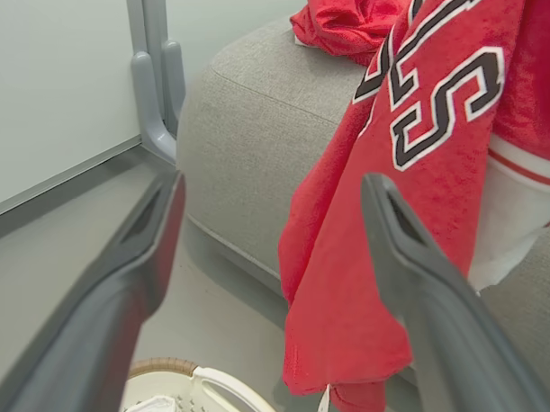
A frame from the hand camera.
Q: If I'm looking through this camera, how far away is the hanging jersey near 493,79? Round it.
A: The depth at the hanging jersey near 493,79 is 0.18 meters.
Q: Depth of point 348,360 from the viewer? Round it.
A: Point 348,360 appears at a camera distance of 0.29 meters.
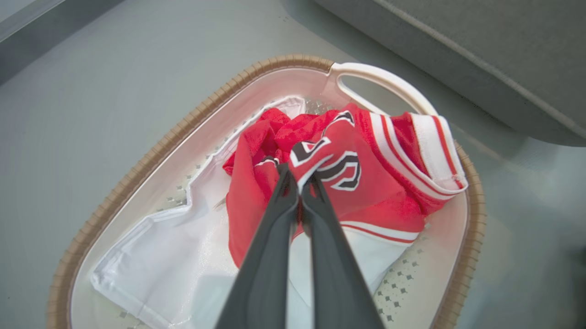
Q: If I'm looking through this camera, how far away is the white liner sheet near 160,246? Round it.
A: The depth at the white liner sheet near 160,246 is 0.20 meters.
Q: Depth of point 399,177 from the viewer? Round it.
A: Point 399,177 appears at a camera distance of 0.19 meters.
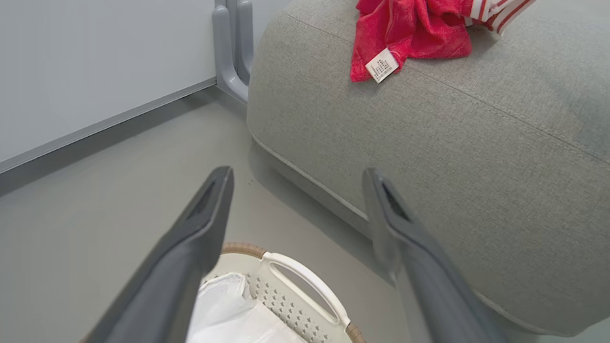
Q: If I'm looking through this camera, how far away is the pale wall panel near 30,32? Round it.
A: The depth at the pale wall panel near 30,32 is 0.44 meters.
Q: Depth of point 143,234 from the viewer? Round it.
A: Point 143,234 appears at a camera distance of 0.53 meters.
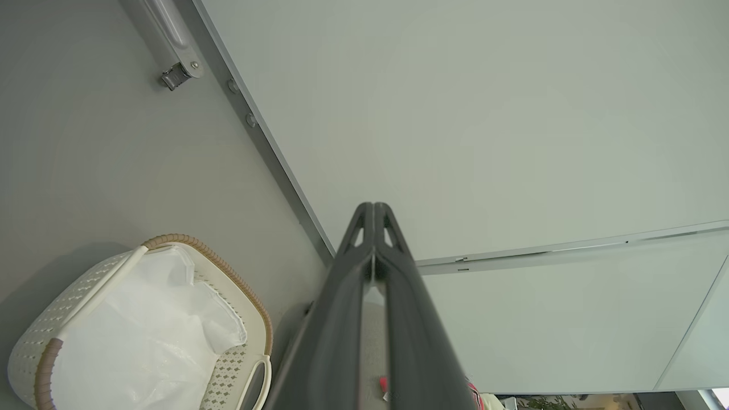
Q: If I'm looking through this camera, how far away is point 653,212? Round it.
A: The depth at point 653,212 is 0.66 meters.
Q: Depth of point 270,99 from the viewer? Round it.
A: Point 270,99 appears at a camera distance of 0.66 meters.
